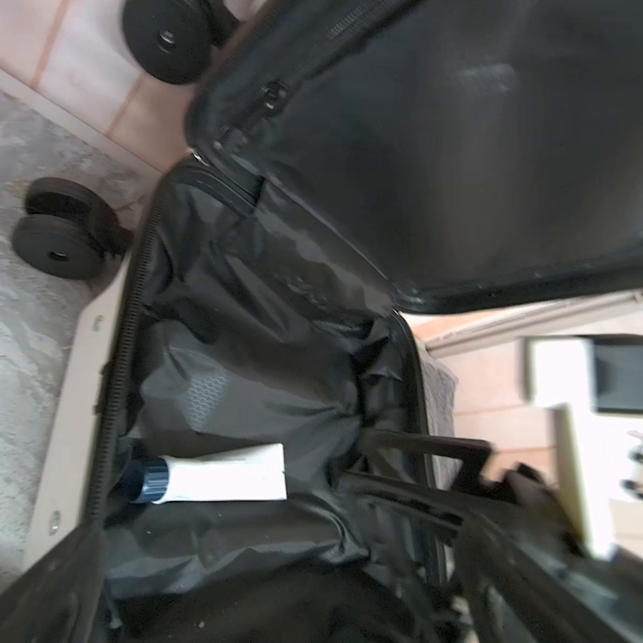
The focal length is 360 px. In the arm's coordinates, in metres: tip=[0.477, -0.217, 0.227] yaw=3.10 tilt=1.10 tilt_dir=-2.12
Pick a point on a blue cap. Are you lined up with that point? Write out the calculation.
Blue cap: at (152, 480)
Going straight down, the gripper lands at: (45, 523)
Offset right in the image ~ 0.044 m
Offset up in the image ~ 0.024 m
Image right, in the arm's axes = (cos(yaw), sin(yaw)) = (cos(3.10), sin(3.10)) = (-0.999, 0.042)
Image up, in the arm's axes = (-sin(yaw), cos(yaw)) = (-0.042, -0.999)
Move = offset right * image right + offset up * image up = 0.044 * (-0.999, 0.042) + 0.024 * (-0.042, -0.999) = (-0.045, -0.022) m
Target = tip + move = (0.477, -0.217) + (-0.045, -0.022) = (0.432, -0.239) m
Distance to move = sqrt((-0.045)**2 + (-0.022)**2) = 0.050 m
Lined up (within 0.02 m)? 0.050 >= 0.02, so no
